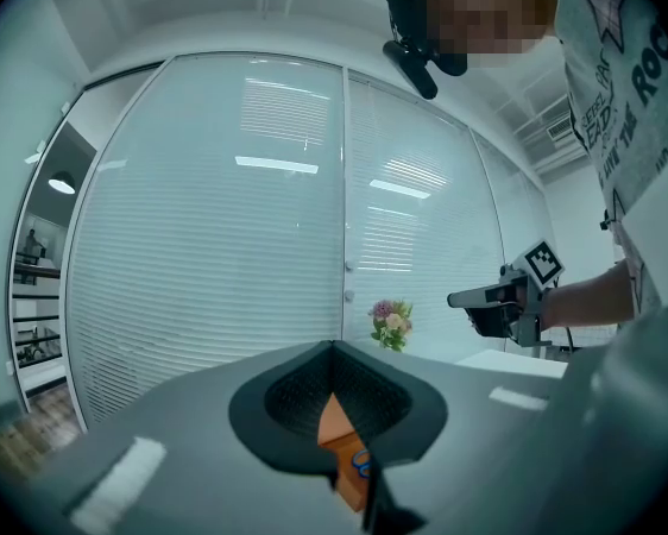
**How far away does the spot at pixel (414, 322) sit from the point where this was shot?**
About 66.7 centimeters

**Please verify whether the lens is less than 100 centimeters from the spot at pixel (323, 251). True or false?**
True

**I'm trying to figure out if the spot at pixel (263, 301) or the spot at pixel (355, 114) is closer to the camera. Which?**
The spot at pixel (263, 301)

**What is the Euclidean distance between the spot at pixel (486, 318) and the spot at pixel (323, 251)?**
About 48.0 centimeters

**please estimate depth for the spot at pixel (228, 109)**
About 53.6 centimeters

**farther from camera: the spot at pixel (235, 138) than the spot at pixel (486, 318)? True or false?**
True

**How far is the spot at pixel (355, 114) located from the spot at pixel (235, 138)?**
About 58.7 centimeters

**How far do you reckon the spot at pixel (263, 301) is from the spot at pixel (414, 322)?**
About 56.4 centimeters

